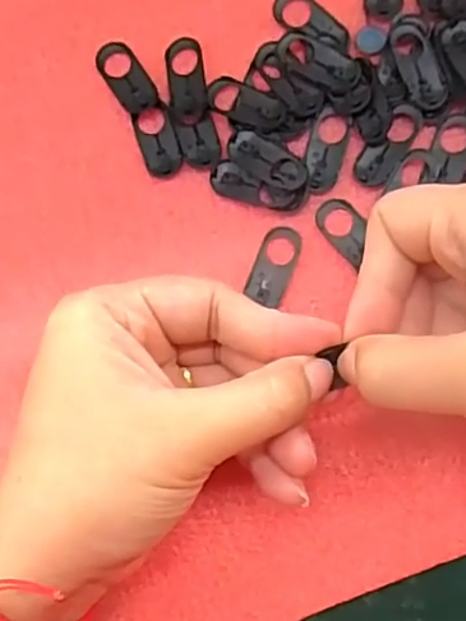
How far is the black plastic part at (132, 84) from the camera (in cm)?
26.5
